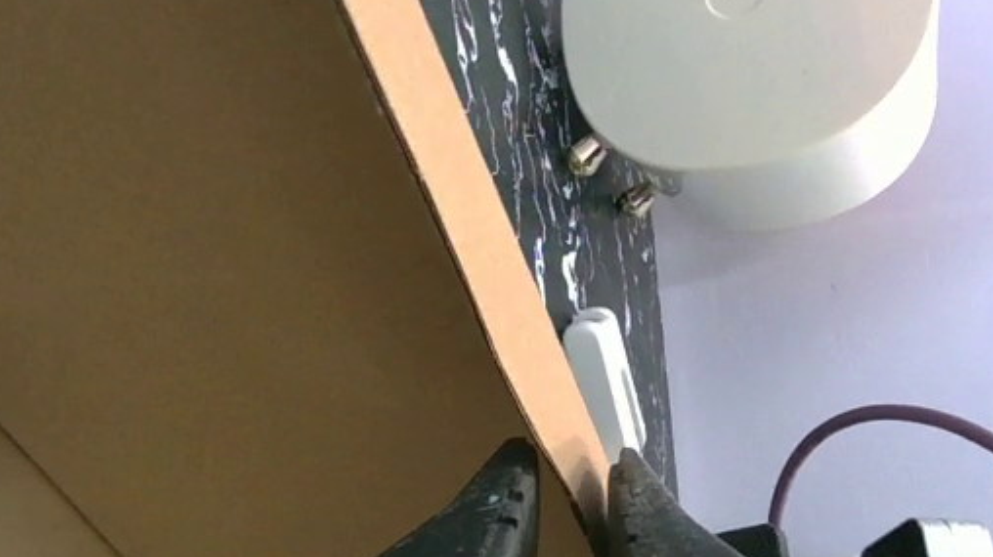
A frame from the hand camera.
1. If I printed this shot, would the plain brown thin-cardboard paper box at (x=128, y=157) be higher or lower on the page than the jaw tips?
higher
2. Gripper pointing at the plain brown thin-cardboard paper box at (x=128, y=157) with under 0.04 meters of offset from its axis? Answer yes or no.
no
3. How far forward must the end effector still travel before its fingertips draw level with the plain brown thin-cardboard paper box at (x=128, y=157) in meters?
0.025 meters
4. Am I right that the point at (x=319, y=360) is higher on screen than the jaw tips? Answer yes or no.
yes
